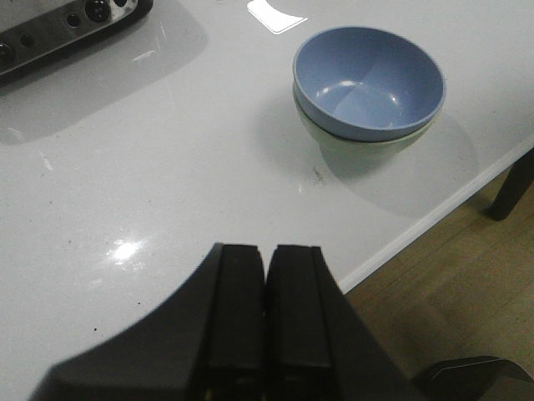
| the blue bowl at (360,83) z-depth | 41.9 centimeters. |
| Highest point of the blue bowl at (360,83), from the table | 8.3 centimeters. |
